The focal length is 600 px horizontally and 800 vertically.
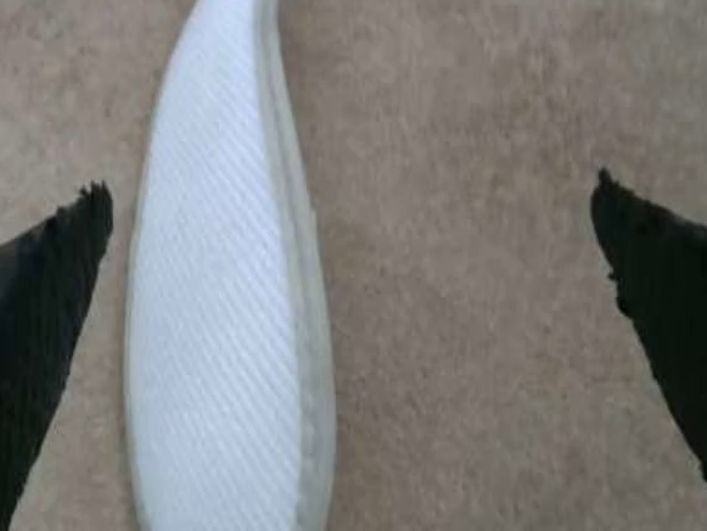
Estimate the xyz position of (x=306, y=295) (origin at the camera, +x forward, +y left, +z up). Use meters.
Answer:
(0.216, 0.017, -0.008)

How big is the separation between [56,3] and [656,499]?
0.377 metres

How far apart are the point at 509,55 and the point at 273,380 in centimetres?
18.0

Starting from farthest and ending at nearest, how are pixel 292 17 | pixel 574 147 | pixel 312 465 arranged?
pixel 292 17 > pixel 574 147 > pixel 312 465

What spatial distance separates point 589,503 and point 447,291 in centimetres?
8.0

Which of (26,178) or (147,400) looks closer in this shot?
(147,400)

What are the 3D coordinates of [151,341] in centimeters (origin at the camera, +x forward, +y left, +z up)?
(24.0, 8.3, -2.3)

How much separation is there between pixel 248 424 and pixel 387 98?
151 millimetres

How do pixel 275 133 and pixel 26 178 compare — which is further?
pixel 26 178

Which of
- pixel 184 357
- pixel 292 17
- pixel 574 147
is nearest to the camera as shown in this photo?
pixel 184 357

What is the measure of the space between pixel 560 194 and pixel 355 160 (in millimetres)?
94

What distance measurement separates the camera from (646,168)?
27.1 centimetres

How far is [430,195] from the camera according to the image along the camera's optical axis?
278mm

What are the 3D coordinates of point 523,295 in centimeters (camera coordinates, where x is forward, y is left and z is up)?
(25.7, -7.1, -0.9)

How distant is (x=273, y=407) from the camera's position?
205 mm

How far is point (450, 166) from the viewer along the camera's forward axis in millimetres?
283

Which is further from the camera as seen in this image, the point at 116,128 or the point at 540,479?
the point at 116,128

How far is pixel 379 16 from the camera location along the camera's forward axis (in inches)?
12.68

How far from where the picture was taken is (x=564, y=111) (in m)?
0.287

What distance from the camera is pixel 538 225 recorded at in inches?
10.52

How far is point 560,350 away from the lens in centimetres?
24.7

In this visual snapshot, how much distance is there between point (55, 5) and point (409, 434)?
29.9cm

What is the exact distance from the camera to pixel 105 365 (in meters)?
0.265
